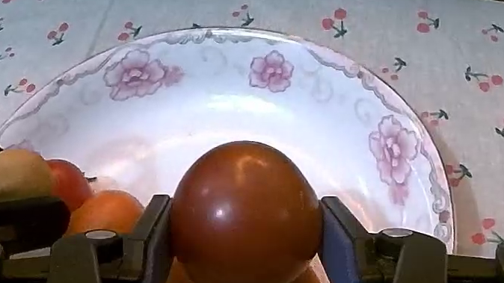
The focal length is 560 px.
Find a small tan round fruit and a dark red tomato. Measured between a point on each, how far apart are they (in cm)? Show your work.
Small tan round fruit: at (16, 172), depth ≈ 17.0 cm
Dark red tomato: at (244, 227), depth ≈ 11.9 cm
Gap across the image ≈ 7.5 cm
Depth gap = 17.0 - 11.9 = 5.1 cm
Straight-line distance = sqrt(gap across the image^2 + depth gap^2) = sqrt(7.5^2 + 5.1^2) = 9.1 cm
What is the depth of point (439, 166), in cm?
17.7
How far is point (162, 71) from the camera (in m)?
0.24
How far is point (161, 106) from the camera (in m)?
0.24
